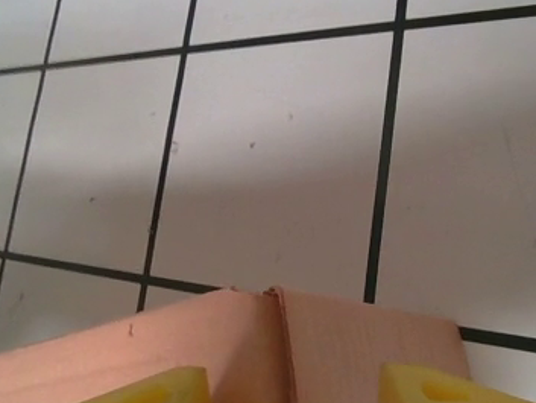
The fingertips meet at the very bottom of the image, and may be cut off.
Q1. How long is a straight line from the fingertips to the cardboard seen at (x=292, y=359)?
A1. 0.6 cm

